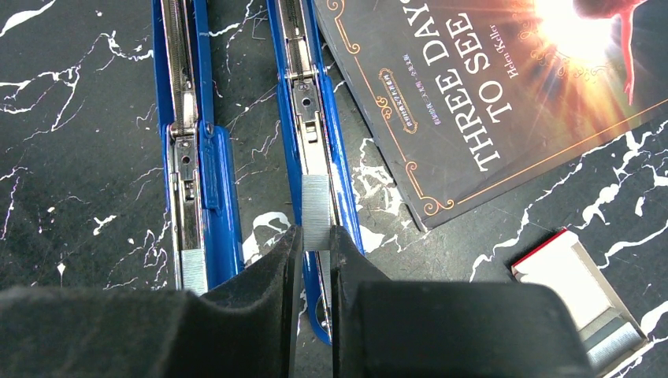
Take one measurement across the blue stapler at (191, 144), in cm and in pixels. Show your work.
Actual span ≈ 3.4 cm
Opposite edges: (163, 148), (228, 141)
Apparent span = √((228 - 163)² + (148 - 141)²) = 65 px
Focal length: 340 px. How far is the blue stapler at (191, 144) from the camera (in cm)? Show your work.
Distance from the camera = focal length · actual span / apparent span = 340 · 3.4 / 65 = 17.8 cm
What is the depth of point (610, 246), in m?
0.20
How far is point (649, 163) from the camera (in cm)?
19.9
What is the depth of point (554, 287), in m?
0.19
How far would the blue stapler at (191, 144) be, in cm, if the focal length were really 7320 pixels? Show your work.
Distance from the camera = focal length · actual span / apparent span = 7320 · 3.4 / 65 = 382.9 cm
